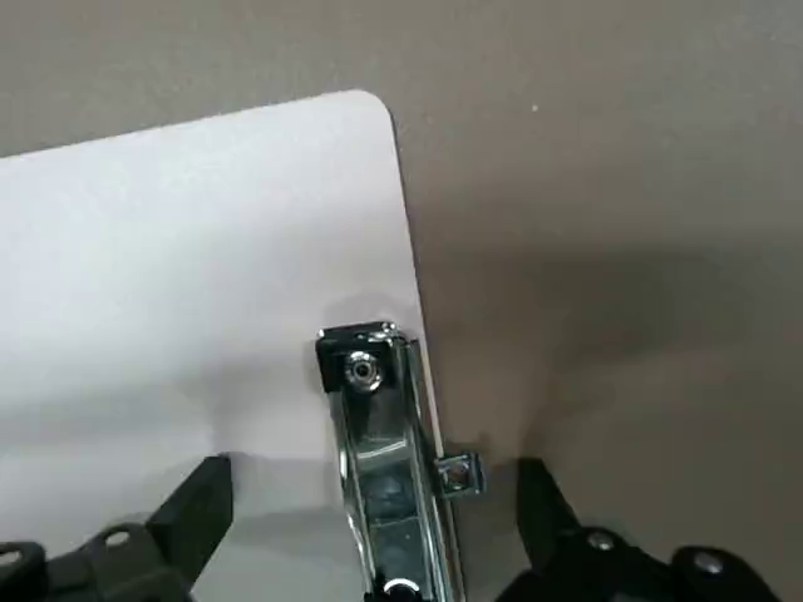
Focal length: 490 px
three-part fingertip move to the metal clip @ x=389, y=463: 5 millimeters right; 11 millimeters up; 22 millimeters back
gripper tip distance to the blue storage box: no blue storage box visible
